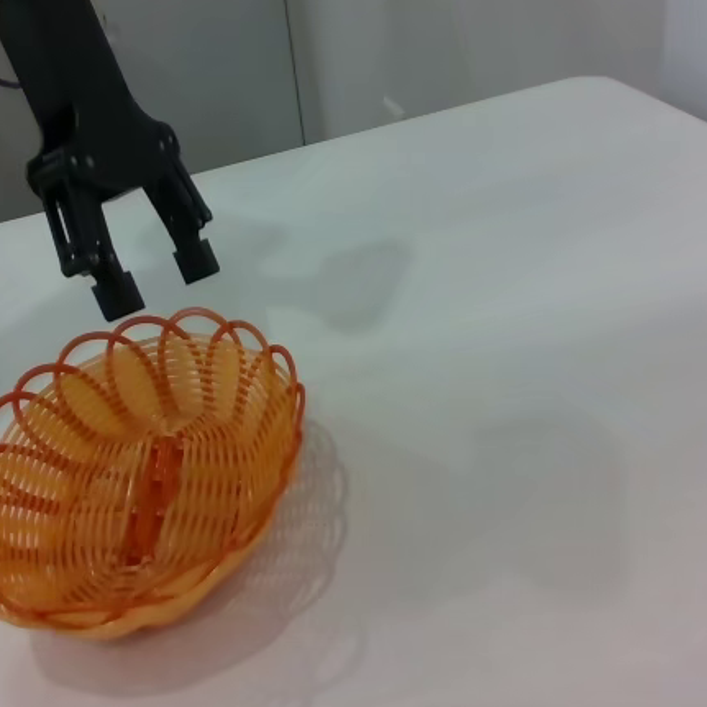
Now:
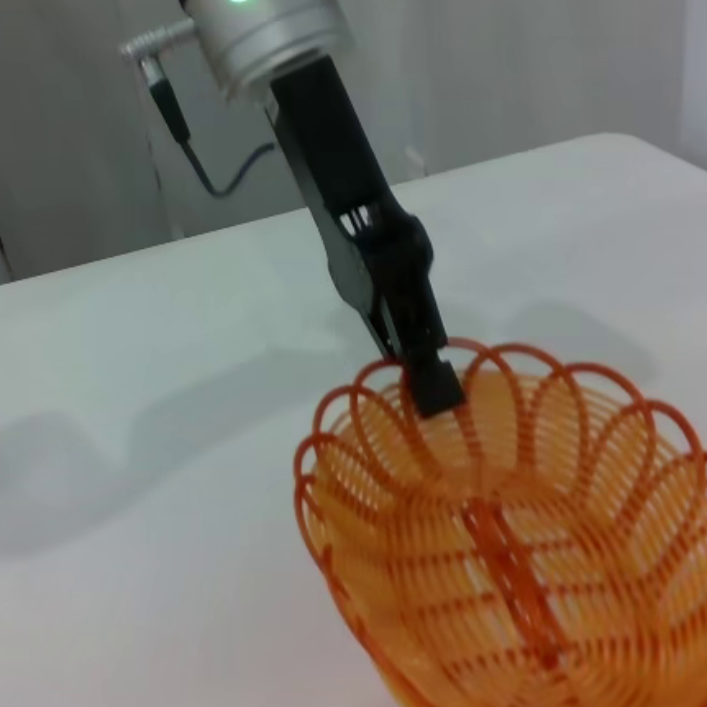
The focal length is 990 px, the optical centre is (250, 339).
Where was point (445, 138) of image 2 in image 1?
[423, 86]
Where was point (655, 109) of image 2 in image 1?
[636, 51]
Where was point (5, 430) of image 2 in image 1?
out of view
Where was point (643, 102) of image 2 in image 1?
[625, 44]
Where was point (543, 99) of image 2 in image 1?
[523, 43]
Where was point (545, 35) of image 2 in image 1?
out of view
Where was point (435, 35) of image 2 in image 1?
out of view
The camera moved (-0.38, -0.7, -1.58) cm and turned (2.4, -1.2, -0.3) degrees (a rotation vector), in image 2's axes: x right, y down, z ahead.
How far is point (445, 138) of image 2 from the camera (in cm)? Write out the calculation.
Same point in image 1: (423, 86)
Lens distortion: small
With the camera's turn undone = (423, 86) rotated by (-2.4, 1.2, 0.3) degrees = (444, 130)
Parallax in y = 130 - 138 = -8 px, too small to triangulate
Depth ≈ 134.6 cm
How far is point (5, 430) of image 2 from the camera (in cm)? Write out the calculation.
Same point in image 1: out of view, so can't triangulate
Depth ≈ 58.1 cm
